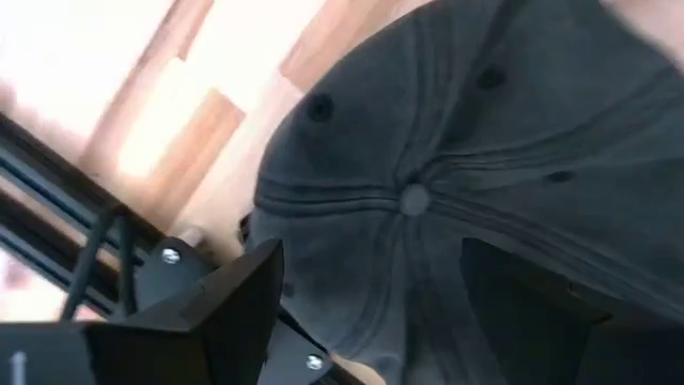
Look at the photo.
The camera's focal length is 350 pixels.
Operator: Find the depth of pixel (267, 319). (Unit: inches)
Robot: 3.5 in
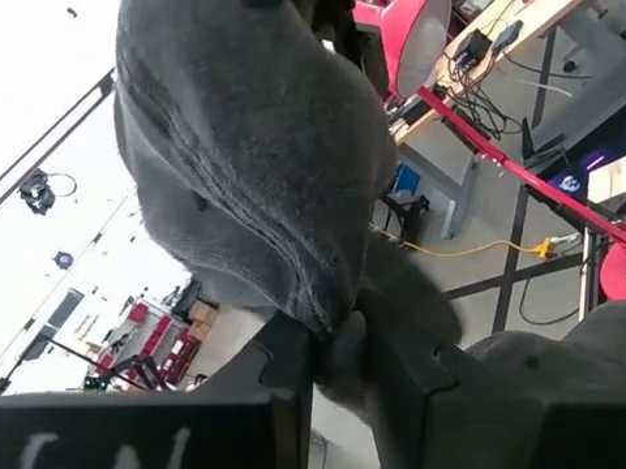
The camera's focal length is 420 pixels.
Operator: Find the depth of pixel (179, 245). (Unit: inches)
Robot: 4.2 in
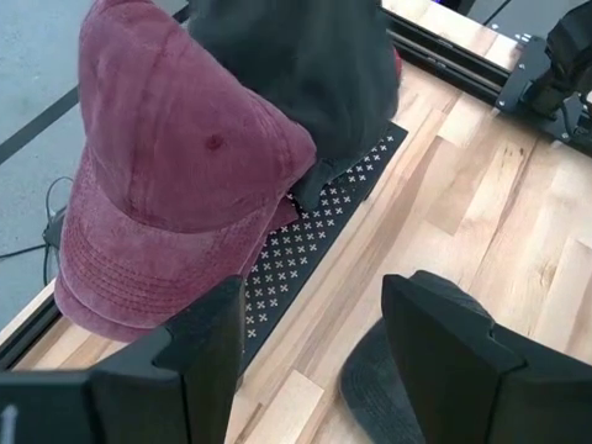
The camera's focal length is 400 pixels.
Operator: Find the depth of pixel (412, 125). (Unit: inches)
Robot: 25.4 in
